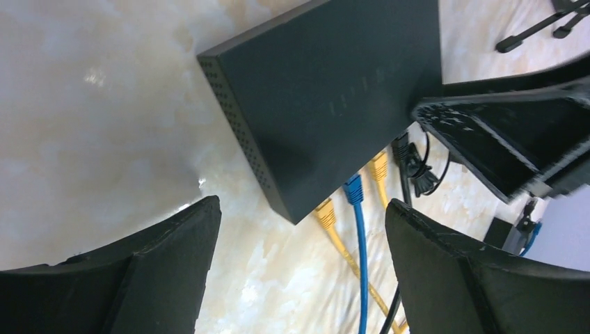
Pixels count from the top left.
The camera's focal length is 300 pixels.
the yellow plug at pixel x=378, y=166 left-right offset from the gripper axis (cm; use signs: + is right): 5.8
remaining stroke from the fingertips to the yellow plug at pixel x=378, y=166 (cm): 6.2
